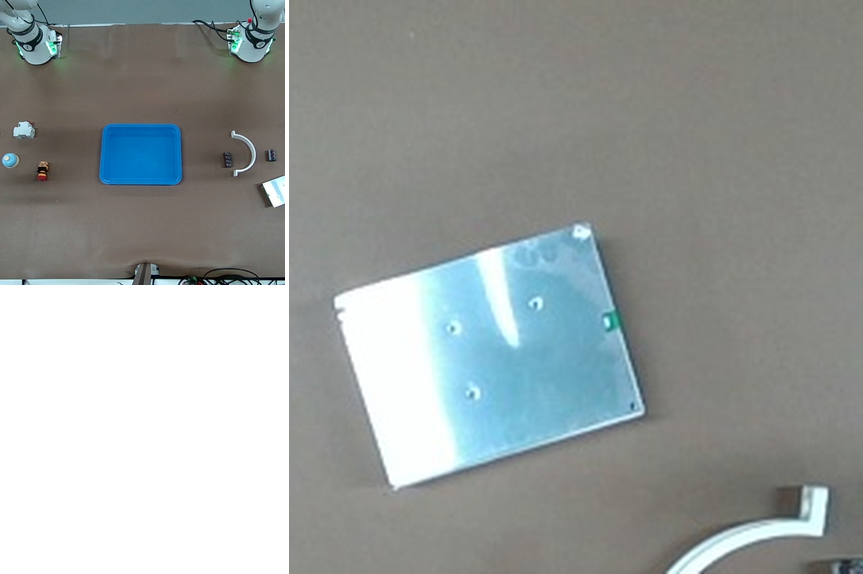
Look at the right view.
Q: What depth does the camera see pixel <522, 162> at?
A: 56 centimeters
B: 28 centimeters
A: A: 56 centimeters
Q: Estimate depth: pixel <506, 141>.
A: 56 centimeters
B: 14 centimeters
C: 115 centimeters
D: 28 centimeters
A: A: 56 centimeters
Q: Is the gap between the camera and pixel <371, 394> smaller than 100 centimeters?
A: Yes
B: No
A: A: Yes
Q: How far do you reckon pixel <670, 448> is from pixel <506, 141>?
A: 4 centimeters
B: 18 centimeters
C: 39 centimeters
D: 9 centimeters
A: B: 18 centimeters
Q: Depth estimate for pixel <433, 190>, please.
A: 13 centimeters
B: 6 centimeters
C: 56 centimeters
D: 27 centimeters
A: C: 56 centimeters
